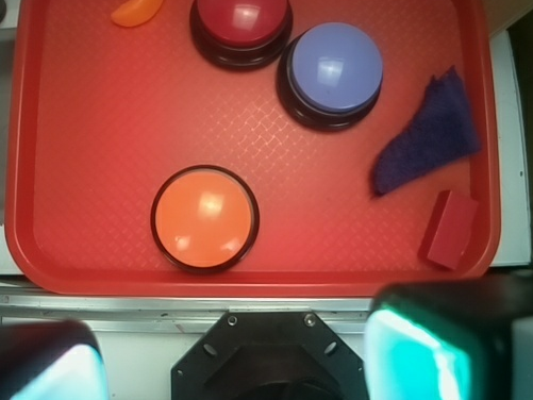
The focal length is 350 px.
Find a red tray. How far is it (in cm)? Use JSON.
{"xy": [84, 168], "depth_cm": 29.4}
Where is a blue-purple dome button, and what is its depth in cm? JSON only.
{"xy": [333, 69], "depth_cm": 26.8}
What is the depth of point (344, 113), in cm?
27.4
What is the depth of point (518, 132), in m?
0.299
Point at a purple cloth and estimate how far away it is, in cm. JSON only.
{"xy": [430, 134], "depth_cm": 28.3}
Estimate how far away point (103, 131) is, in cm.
29.6
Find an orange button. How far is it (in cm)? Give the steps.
Position in the image: (203, 217)
Endpoints: (167, 181), (242, 256)
Size in the image = sqrt((242 - 167)**2 + (256 - 181)**2) = 106 px
True size ~ 7.8 cm
Depth = focal length * true size / size in the image = 350 * 7.8 / 106 = 25.8 cm
